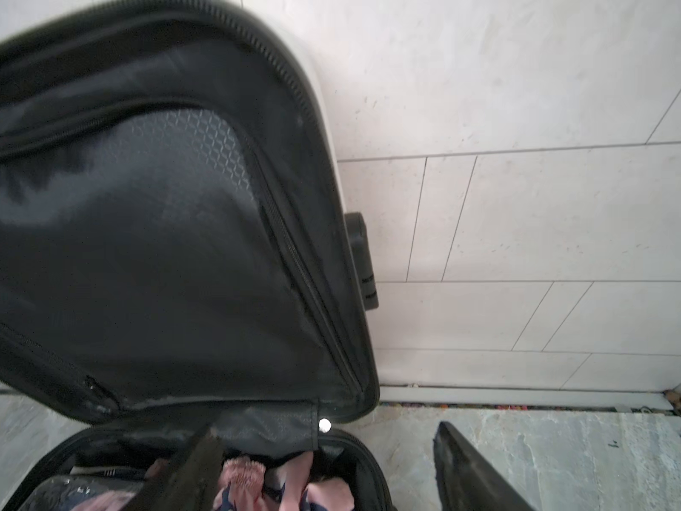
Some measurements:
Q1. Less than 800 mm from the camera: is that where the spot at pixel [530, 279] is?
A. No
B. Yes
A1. B. Yes

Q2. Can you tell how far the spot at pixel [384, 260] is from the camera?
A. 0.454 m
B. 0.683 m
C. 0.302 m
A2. C. 0.302 m

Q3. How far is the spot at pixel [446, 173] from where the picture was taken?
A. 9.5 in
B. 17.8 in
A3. A. 9.5 in

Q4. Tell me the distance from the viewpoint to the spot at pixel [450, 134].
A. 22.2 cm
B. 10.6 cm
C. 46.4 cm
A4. A. 22.2 cm

